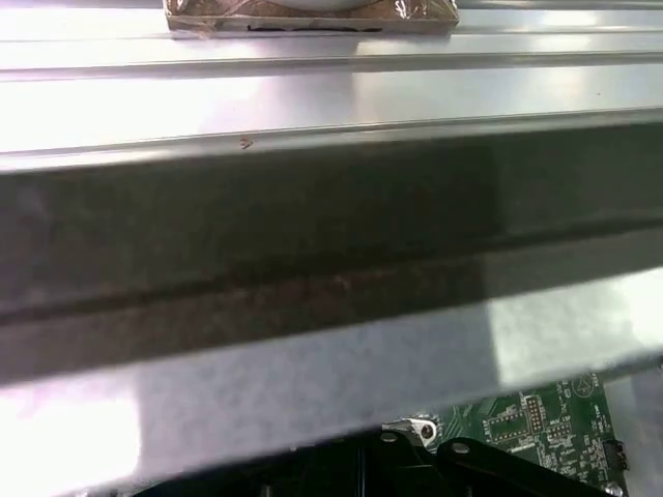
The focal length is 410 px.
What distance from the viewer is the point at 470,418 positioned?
183 mm

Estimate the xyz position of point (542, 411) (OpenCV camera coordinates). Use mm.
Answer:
(100, 74, 191)

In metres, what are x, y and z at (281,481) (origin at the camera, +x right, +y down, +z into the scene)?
(-0.011, 0.055, 0.098)

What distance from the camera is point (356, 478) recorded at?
0.093 m

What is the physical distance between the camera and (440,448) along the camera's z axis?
0.109m

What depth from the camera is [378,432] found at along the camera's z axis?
0.115m

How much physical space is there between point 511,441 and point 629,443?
0.081 meters

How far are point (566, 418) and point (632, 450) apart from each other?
0.185 feet

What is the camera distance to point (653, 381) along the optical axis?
0.222m

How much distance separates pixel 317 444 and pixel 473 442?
0.138 feet

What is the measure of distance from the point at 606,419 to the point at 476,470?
0.469ft

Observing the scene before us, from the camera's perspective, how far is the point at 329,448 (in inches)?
4.19

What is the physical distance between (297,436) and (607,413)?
6.78 inches

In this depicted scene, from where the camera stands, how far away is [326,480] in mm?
90

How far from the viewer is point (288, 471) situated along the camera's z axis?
100 millimetres

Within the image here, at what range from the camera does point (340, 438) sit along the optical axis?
0.110m

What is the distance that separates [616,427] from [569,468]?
0.046m

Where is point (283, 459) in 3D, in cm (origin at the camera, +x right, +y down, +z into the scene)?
(-1.1, 5.1, 10.2)
